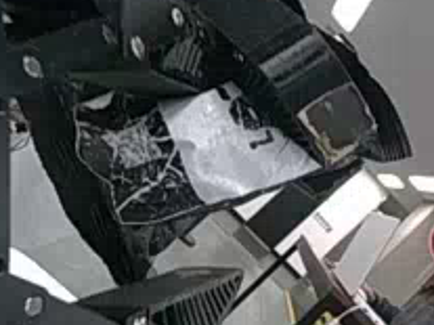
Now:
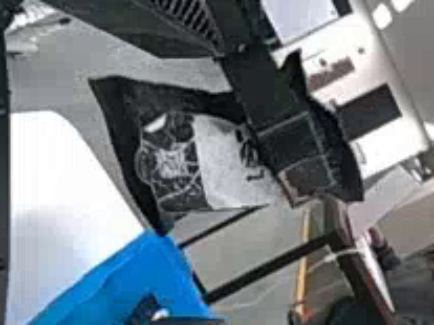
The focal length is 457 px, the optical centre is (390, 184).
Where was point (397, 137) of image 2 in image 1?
[356, 194]
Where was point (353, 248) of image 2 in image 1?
[353, 306]
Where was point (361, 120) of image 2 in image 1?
[315, 189]
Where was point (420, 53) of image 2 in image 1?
hidden
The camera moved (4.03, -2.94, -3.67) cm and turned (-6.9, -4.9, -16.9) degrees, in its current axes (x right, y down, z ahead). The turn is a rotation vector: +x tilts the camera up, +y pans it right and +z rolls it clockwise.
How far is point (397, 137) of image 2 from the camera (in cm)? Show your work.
Same point in image 1: (356, 194)
Lens distortion: small
With the camera's turn undone = (356, 194) rotated by (6.9, 4.9, 16.9) degrees = (401, 135)
Shift in x = 401 - 397 = 4 px, too small to triangulate
Depth by eye ≈ 924.5 cm
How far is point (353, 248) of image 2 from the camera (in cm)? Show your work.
Same point in image 1: (353, 306)
Lens distortion: small
With the camera's turn undone = (353, 306) rotated by (6.9, 4.9, 16.9) degrees = (367, 239)
Shift in x = 367 - 353 = 14 px
Pixels from centre = 367 - 390 = -23 px
Depth = (focal length · move right - pixels from centre · move ahead) / shift = (457 · 4.03 - (-23) · (-3.67)) / 14 = (1841.71 - 84.41) / 14 = 1757.3 / 14 = 125.5 cm
